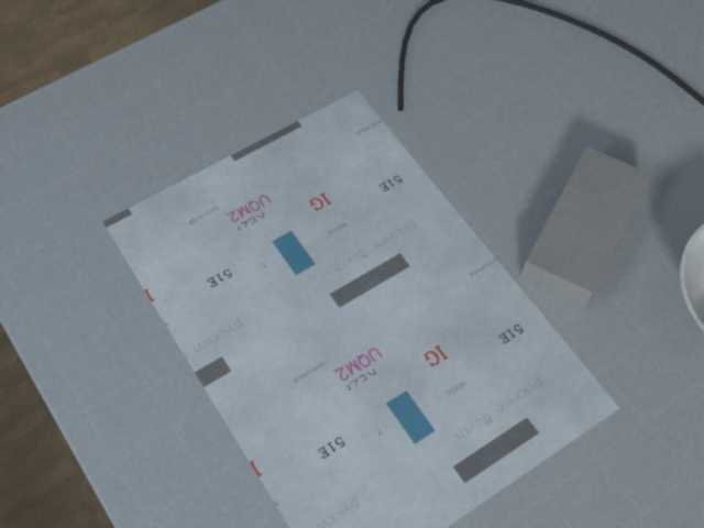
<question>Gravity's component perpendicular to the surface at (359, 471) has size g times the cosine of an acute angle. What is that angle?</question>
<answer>approx. 0 deg</answer>
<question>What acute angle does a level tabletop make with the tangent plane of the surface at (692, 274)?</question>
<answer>approx. 52 deg</answer>
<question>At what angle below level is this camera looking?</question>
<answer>approx. 62 deg</answer>
